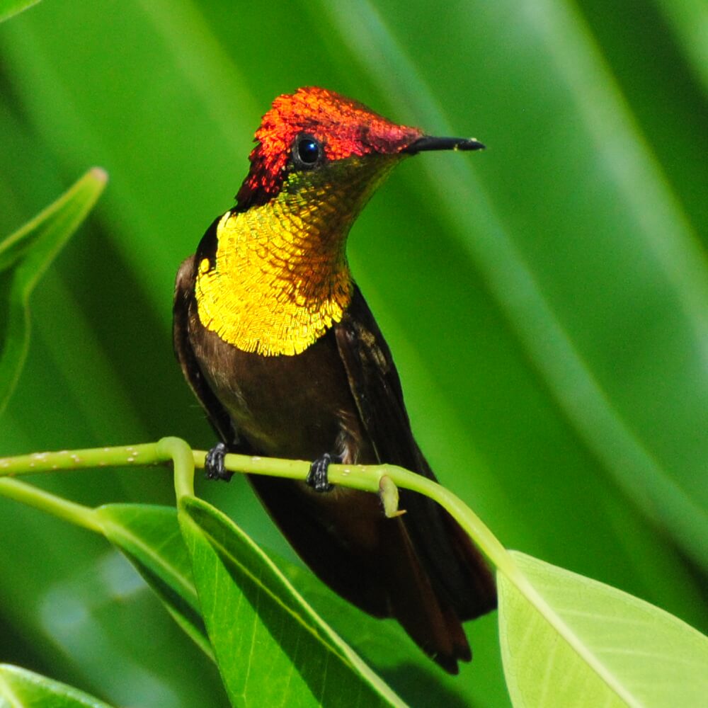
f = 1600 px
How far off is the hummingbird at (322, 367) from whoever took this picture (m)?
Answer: about 0.206 meters
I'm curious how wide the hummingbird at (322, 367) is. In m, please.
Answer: about 0.025 meters
